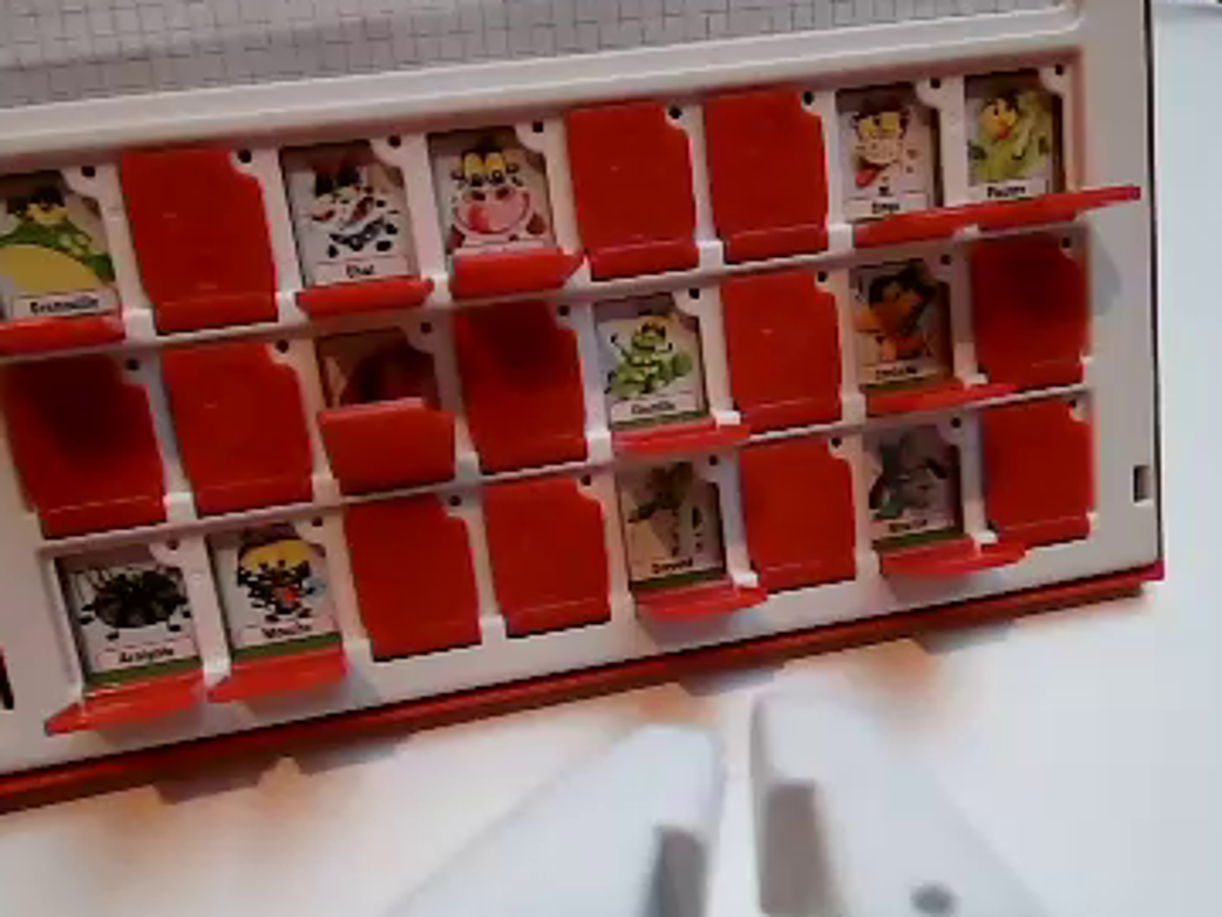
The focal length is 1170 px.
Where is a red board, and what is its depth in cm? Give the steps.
Position in the image: (198, 232)
Endpoints: (184, 146), (213, 327)
Size in the image = √((213 − 184)² + (327 − 146)²) = 183 px
True size ≈ 3.6 cm
Depth = focal length × true size ÷ size in the image = 1170 × 3.6 ÷ 183 = 23.0 cm
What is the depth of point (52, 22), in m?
0.233
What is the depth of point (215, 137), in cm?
24.2
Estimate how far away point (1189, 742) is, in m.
0.289
